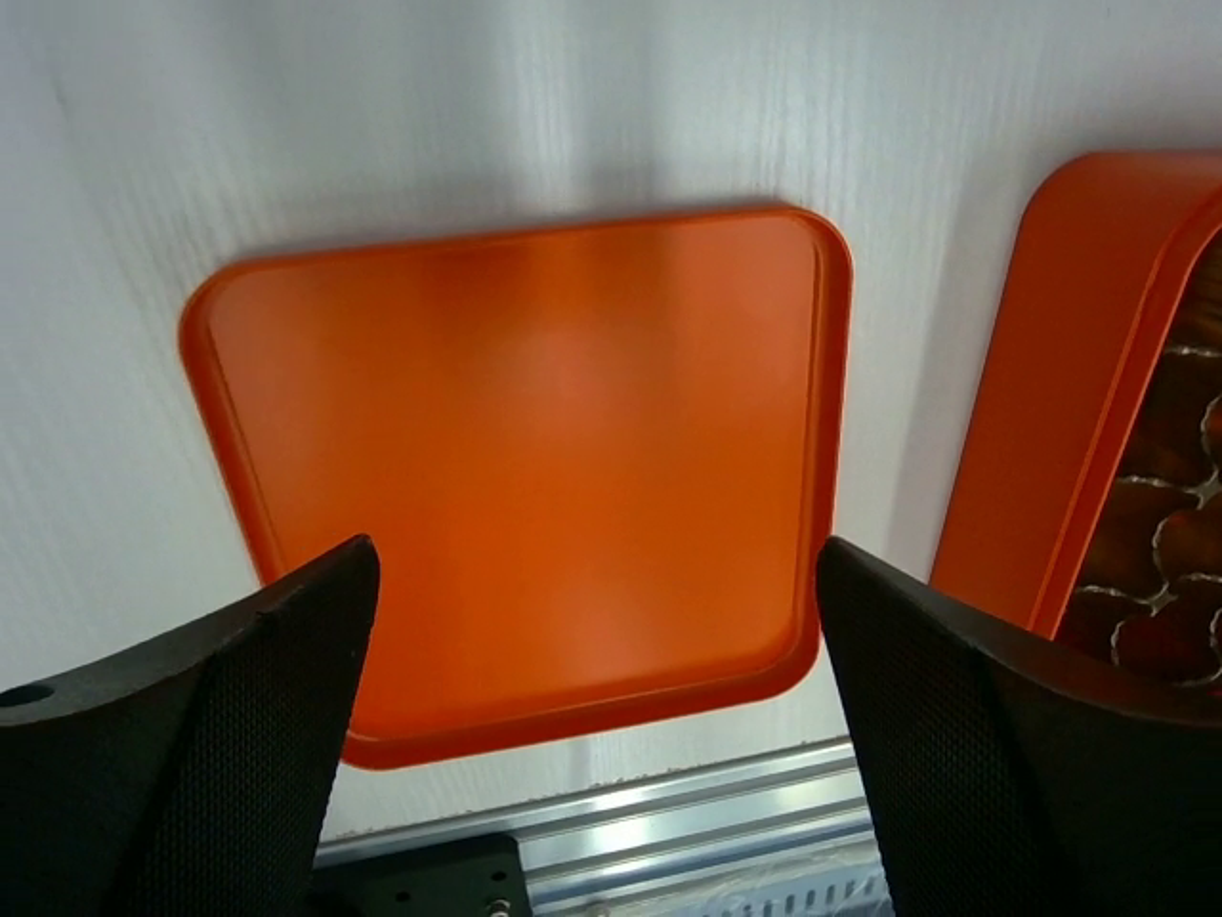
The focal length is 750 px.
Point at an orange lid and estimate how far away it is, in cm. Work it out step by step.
Location: (575, 428)
Opposite edges: (240, 522), (835, 459)
Size in the image = sqrt((835 - 240)^2 + (522 - 459)^2) = 598 px
Actual size: about 19.1 cm
Depth = focal length * actual size / size in the image = 750 * 19.1 / 598 = 24.0 cm
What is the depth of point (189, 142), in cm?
17.8
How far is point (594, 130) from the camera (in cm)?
19.4
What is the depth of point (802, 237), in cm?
21.7
